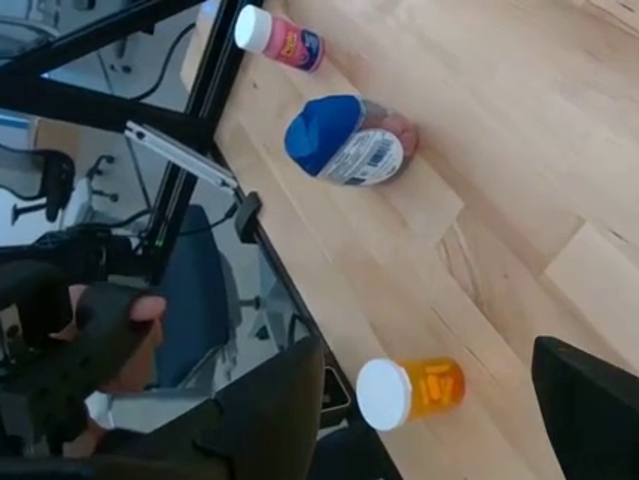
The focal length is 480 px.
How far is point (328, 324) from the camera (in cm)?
46.2
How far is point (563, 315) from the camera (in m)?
0.293
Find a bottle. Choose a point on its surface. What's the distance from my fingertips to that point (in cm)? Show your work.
Where the fingertips would meet: pixel (434, 354), depth ≈ 10.9 cm
Bottle: pixel (267, 36), depth ≈ 44.4 cm
Forward = object depth - fingertip depth = 44.4 - 10.9 = 33.5 cm
Right of the fingertips ≈ -12.2 cm
Down from the fingertips ≈ -23.6 cm
Straight-line distance = √(forward² + right² + down²) = √(33.5² + (-12.2)² + (-23.6)²) = 42.8 cm
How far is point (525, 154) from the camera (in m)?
0.316
